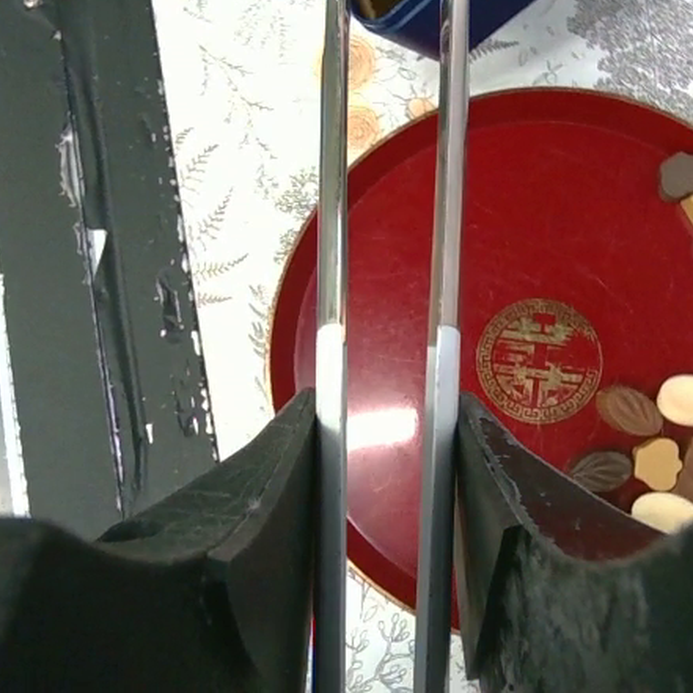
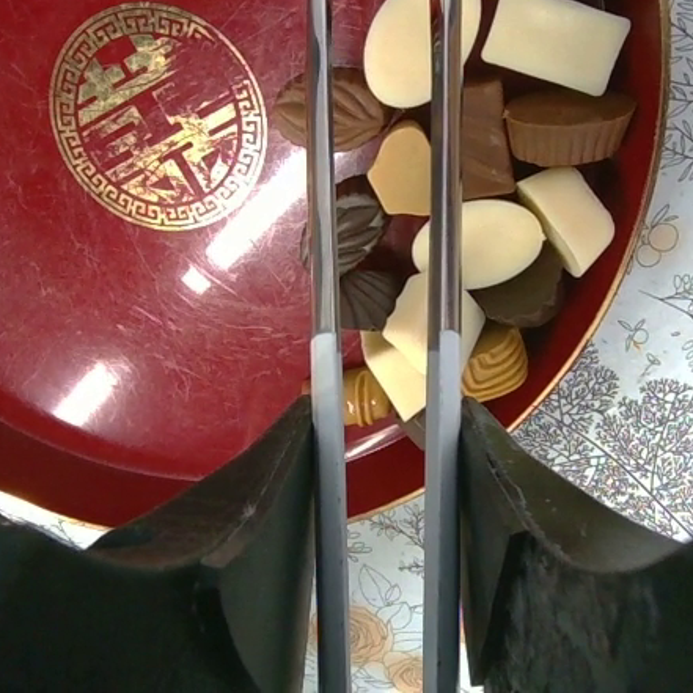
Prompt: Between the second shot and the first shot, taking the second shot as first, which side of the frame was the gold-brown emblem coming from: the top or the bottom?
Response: the top

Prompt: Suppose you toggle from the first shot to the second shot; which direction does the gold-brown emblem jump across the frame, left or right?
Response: left

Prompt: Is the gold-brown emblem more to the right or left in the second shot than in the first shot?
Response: left

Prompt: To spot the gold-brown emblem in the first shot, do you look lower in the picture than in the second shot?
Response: yes

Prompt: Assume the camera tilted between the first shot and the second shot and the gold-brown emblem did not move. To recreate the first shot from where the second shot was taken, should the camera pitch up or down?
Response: up

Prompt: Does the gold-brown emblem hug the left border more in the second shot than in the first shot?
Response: yes

